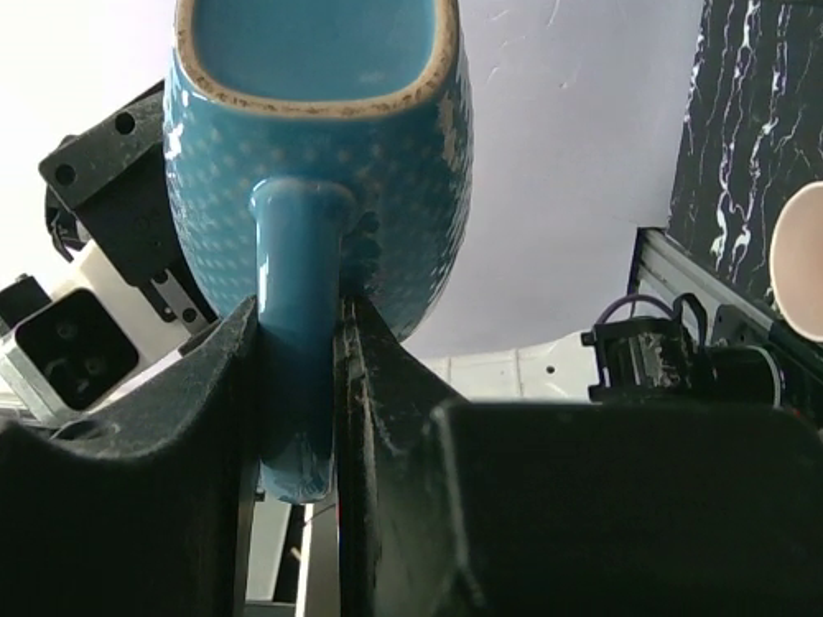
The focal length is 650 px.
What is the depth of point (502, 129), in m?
0.776
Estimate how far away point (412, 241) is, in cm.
14.0
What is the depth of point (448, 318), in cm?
85.6
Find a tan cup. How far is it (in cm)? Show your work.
Position in the image: (817, 242)
Edge pixels: (817, 183), (817, 341)
Span in pixels = 341 − 183 = 158 px
Physical span ≈ 8.7 cm
Depth = focal length × physical span / span in pixels = 650 × 8.7 / 158 = 35.8 cm
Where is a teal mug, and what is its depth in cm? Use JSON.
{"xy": [318, 94], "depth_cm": 11.4}
